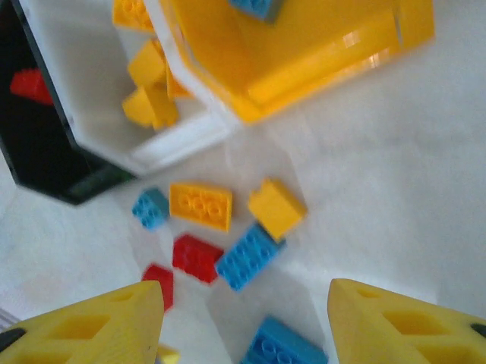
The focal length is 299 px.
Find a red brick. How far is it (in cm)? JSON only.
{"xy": [197, 256], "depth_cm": 28.3}
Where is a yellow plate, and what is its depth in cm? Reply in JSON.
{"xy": [200, 206], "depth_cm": 27.0}
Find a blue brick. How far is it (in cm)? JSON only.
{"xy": [249, 256], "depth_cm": 25.2}
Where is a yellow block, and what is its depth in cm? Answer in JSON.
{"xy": [277, 208], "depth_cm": 23.5}
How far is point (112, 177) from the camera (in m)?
0.285
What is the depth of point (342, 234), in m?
0.231
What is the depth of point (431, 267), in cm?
20.6
